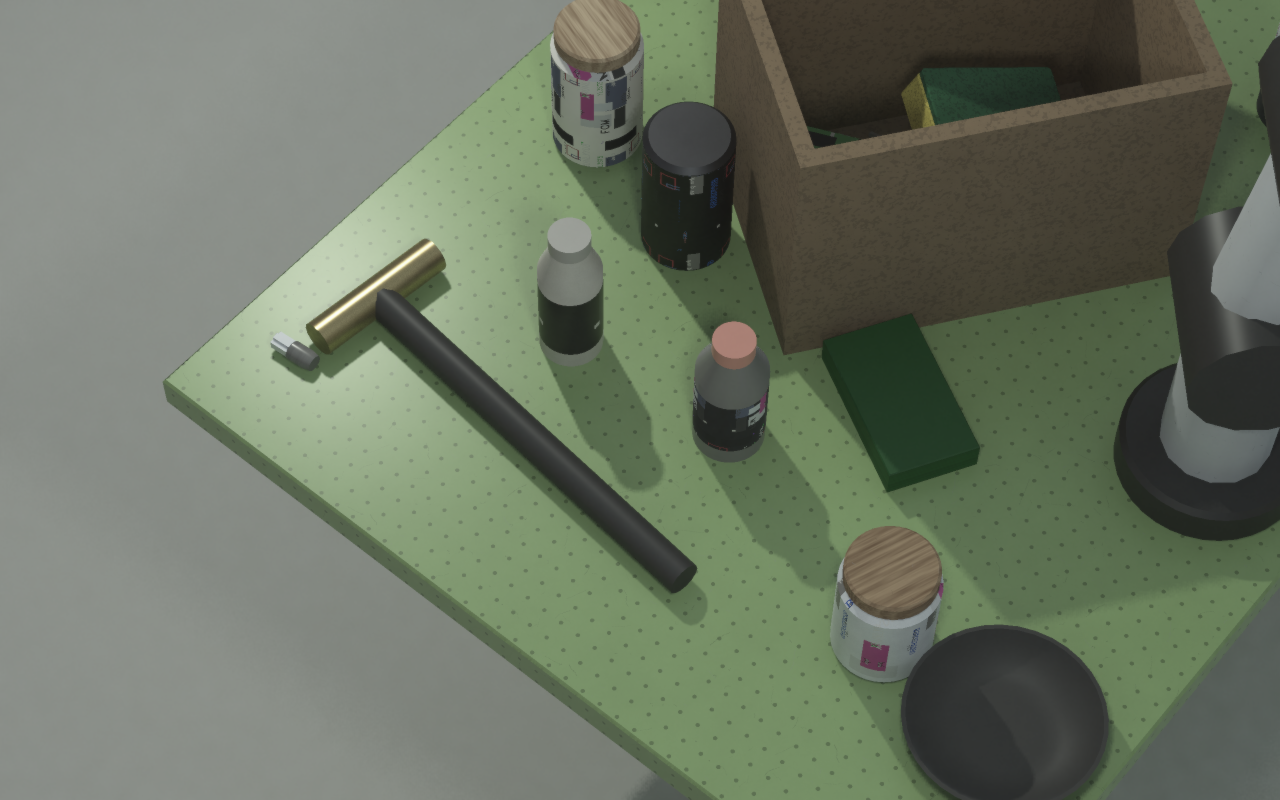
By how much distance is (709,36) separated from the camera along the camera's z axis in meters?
2.26

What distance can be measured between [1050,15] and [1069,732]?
1.810ft

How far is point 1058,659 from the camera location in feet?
6.38

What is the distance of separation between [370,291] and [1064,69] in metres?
0.56

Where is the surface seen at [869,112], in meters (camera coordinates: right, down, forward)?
(0.172, -0.216, 2.201)

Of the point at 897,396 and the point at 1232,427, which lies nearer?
the point at 1232,427

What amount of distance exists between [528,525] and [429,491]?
2.93 inches

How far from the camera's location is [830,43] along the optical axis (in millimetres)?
2119

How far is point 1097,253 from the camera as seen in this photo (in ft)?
6.86

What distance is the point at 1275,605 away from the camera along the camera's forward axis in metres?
2.70

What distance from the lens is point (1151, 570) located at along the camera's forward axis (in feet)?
6.58

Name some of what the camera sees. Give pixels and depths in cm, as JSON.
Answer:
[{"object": "jar", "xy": [597, 82], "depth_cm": 209.8}, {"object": "bottle", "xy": [730, 395], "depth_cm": 198.0}]

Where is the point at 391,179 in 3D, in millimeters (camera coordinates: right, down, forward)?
(-185, -164, 2181)

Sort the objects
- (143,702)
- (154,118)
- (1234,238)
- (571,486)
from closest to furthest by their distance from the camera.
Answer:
(1234,238) → (571,486) → (143,702) → (154,118)

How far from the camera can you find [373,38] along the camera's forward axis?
305.2 cm

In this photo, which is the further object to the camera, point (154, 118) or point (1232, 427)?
point (154, 118)

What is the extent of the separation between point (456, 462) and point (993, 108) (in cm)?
45.6

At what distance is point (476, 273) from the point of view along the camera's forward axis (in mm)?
2135
